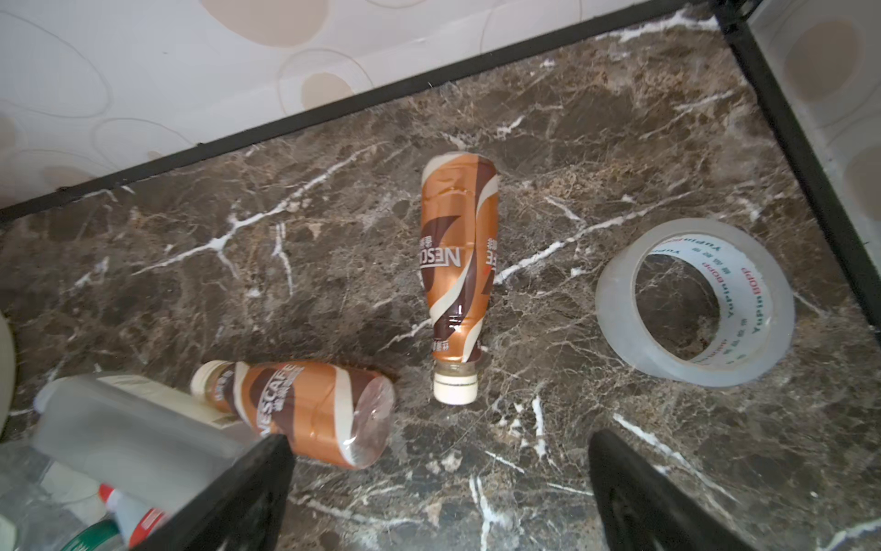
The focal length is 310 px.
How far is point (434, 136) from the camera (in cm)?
29.4
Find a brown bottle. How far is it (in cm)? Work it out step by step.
Location: (460, 178)
Edges: (422, 276), (493, 279)
Span in pixels = √((493 − 422)² + (279 − 276)²) = 71 px
Actual span ≈ 5.0 cm
Distance from the camera = focal length × actual span ÷ span in pixels = 310 × 5.0 ÷ 71 = 21.8 cm
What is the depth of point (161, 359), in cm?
29.1
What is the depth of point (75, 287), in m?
0.324
